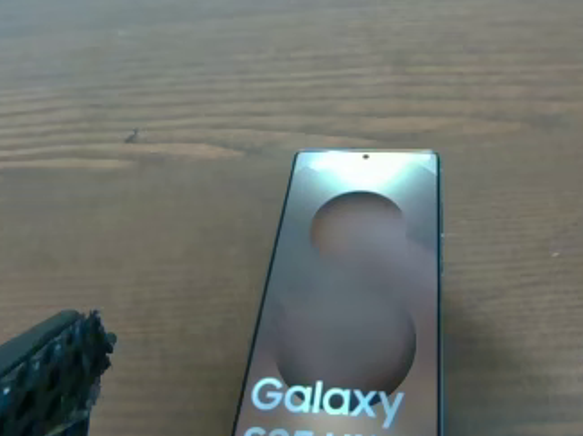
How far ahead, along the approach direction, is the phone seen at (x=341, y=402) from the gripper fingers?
Approx. 3.1 in
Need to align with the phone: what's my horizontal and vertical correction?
Left by 0.1 in, then down by 4.3 in
